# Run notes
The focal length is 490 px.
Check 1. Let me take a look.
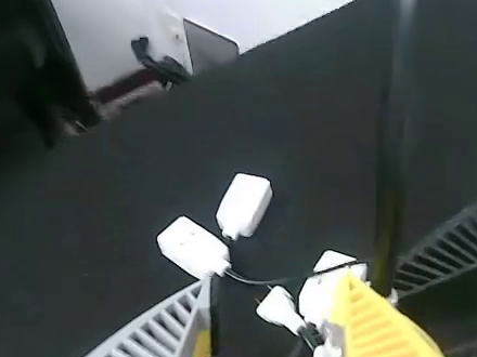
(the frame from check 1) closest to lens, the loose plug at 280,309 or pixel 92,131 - The loose plug at 280,309
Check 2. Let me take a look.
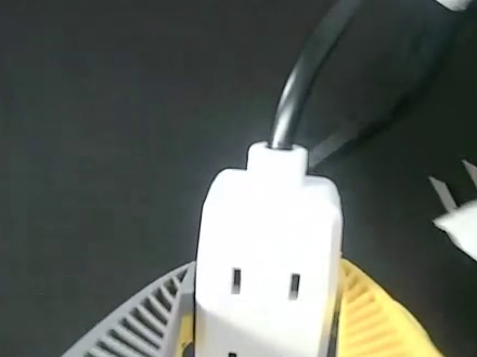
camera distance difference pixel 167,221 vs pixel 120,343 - 132mm
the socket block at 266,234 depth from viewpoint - 107mm
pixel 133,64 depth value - 246mm
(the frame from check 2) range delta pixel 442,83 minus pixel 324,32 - 82mm
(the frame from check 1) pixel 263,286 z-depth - 338mm
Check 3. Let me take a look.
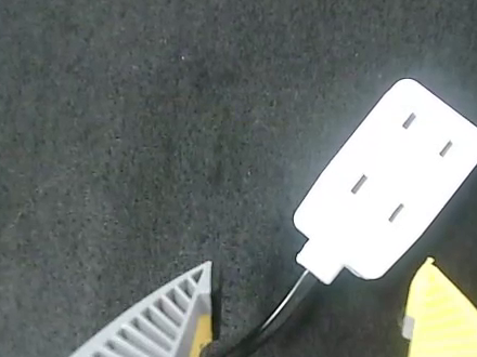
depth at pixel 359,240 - 128mm
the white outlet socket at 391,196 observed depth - 128mm
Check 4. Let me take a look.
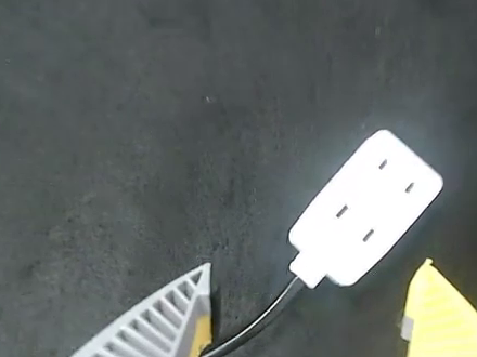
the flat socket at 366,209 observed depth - 166mm
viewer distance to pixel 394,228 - 165mm
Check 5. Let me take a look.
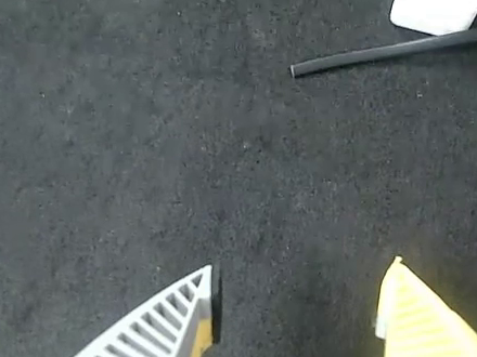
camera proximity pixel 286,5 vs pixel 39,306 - Pixel 39,306
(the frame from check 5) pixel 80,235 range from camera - 176mm
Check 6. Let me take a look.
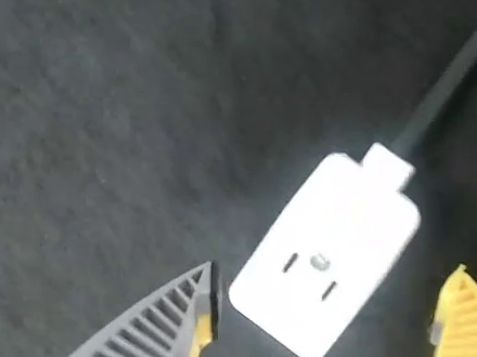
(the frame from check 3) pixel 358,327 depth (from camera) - 145mm
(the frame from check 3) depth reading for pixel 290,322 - 147mm
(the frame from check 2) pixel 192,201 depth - 223mm
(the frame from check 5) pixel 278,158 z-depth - 181mm
